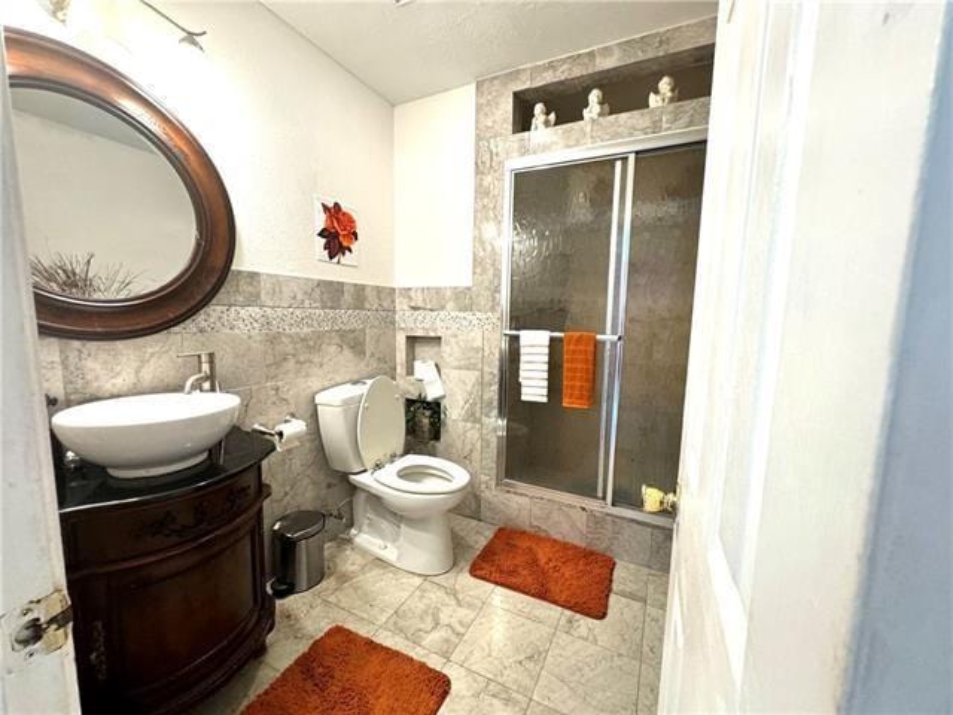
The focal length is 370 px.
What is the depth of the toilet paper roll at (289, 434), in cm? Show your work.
Endpoints: (288, 417), (288, 449)
Actual size ~ 12.3 cm
Size in pixels = 449 - 417 = 32 px
Depth = focal length * actual size / size in pixels = 370 * 12.3 / 32 = 142.2 cm
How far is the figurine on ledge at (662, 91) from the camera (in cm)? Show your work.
Endpoints: (663, 76), (663, 106)
Actual size ~ 13.9 cm
Size in pixels = 106 - 76 = 30 px
Depth = focal length * actual size / size in pixels = 370 * 13.9 / 30 = 171.4 cm
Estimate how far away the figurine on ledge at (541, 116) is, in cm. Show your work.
Endpoints: (541, 101), (541, 130)
Actual size ~ 15.0 cm
Size in pixels = 130 - 101 = 29 px
Depth = focal length * actual size / size in pixels = 370 * 15.0 / 29 = 191.4 cm
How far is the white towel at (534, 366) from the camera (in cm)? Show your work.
Endpoints: (535, 330), (532, 402)
Actual size ~ 39.2 cm
Size in pixels = sqrt((535 - 532)**2 + (402 - 330)**2) = 72 px
Depth = focal length * actual size / size in pixels = 370 * 39.2 / 72 = 201.4 cm
